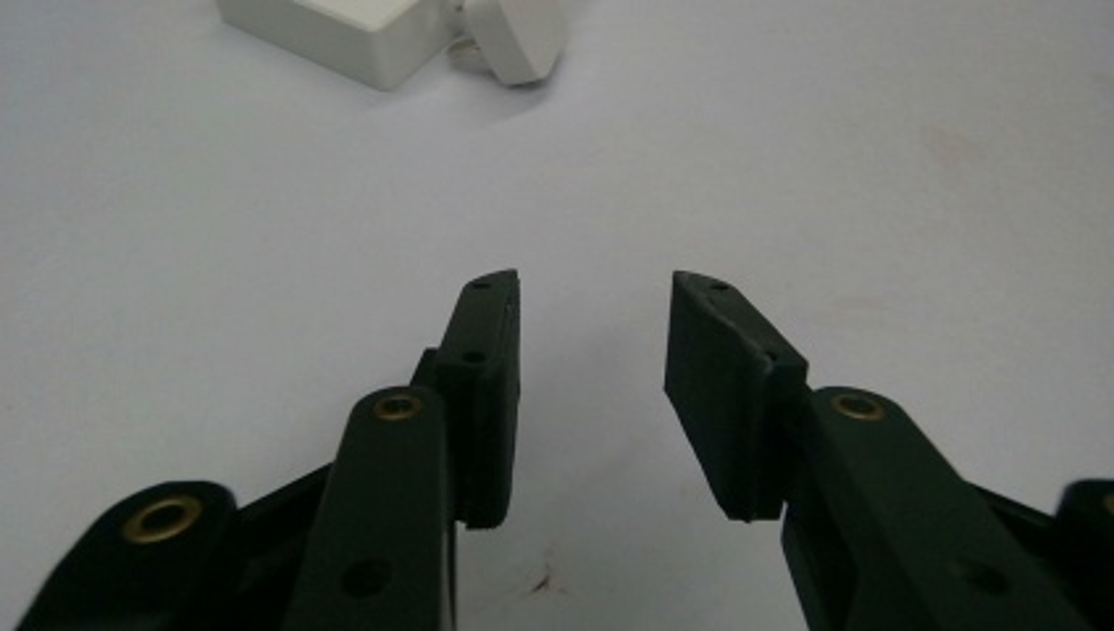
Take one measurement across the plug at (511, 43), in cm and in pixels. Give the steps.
Physical size ~ 4.0 cm
Opposite edges: (458, 43), (566, 43)
Size in pixels = 566 - 458 = 108 px
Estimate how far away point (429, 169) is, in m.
0.188
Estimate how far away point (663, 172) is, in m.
0.191
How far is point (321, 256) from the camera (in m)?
0.169
